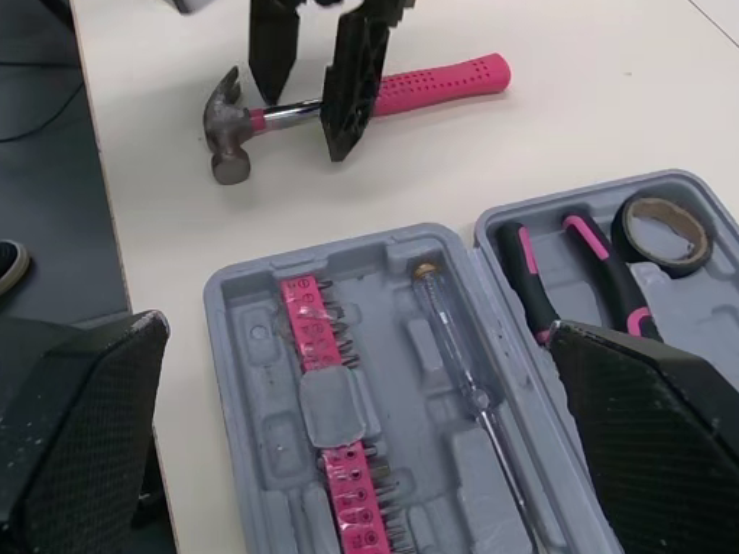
Q1. In which direction, right or left, would the black tape roll travel across the frame if it were taken away from the middle?
A1. right

Q2. If a hook dragged the black tape roll horizontally until it reached the nearer side edge of the picture, would it move left or right?
A2. right

